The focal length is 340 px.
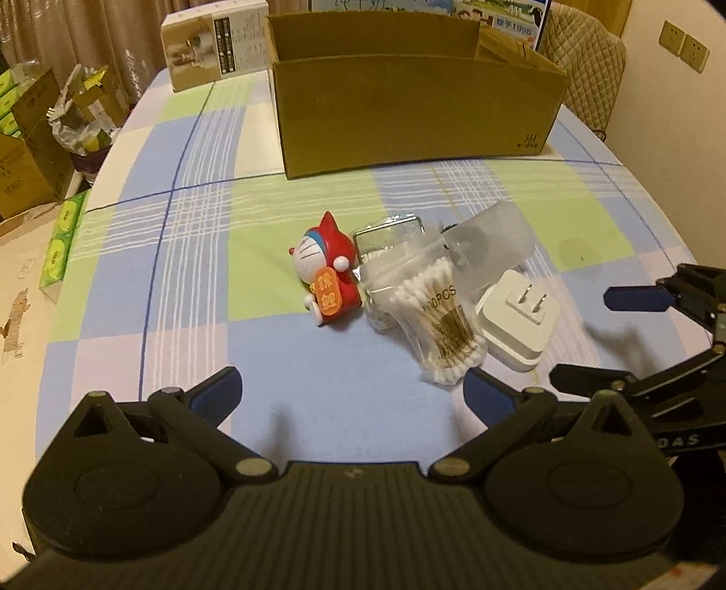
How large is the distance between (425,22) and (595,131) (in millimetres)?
784

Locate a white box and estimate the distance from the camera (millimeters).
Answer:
(213, 49), 415 millimeters

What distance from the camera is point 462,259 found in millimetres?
226

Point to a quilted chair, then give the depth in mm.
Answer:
[585,68], 612 mm

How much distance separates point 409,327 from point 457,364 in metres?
0.039

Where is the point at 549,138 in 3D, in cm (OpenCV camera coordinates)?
(29.4, -22.7, 41.5)

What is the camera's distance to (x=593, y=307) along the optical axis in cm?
25.6

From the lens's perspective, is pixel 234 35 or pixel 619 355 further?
pixel 234 35

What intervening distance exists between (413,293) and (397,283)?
0.011 meters

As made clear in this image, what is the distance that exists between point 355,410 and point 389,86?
0.866 ft

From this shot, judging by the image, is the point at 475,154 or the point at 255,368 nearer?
the point at 255,368

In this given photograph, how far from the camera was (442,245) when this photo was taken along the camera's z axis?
221 mm

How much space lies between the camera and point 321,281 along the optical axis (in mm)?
223

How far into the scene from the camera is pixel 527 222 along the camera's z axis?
311mm

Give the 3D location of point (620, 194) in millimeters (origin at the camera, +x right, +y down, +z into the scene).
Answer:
(379, -134, 358)

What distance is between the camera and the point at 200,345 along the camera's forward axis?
227 millimetres

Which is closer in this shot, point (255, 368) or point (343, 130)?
point (255, 368)

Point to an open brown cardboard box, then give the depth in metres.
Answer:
(408, 95), 0.272 metres

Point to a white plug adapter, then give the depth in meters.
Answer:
(520, 312), 0.218 meters

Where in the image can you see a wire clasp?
(386,240)

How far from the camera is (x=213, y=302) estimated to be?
0.813ft

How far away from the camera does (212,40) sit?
40.0cm
